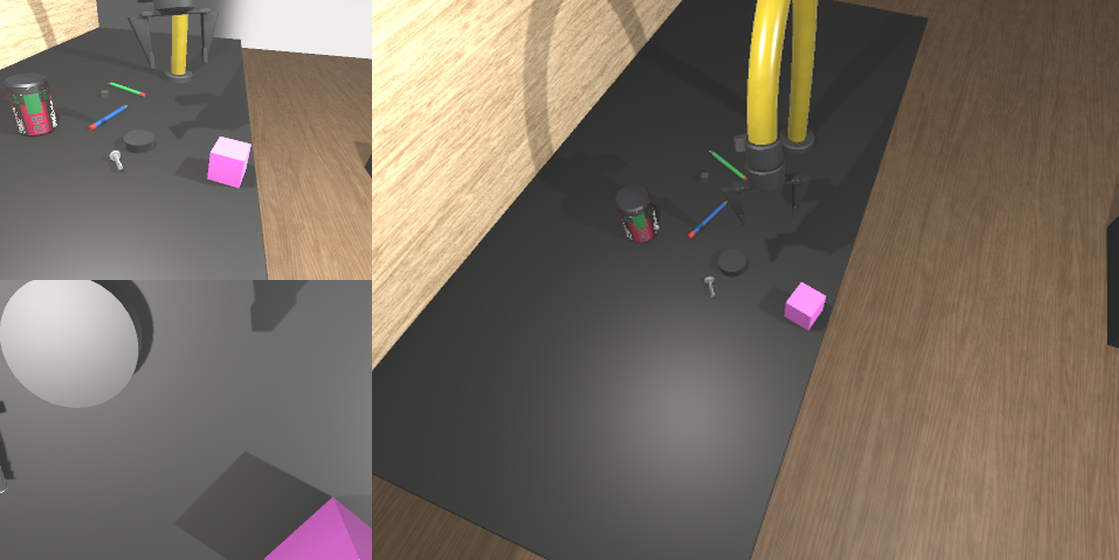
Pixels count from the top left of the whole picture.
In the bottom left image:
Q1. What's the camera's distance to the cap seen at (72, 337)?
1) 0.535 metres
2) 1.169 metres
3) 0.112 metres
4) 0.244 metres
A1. 4

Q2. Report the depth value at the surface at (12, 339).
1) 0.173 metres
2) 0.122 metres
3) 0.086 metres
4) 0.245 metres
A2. 4

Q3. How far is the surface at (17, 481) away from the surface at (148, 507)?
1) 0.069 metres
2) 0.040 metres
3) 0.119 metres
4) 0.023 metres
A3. 1

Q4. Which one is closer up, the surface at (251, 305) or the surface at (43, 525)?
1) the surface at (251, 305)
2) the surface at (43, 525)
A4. 1

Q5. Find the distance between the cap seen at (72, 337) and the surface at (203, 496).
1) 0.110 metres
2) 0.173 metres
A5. 1

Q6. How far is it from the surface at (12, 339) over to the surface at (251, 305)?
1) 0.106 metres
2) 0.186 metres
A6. 1

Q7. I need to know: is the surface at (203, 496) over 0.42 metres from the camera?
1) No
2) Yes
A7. 1

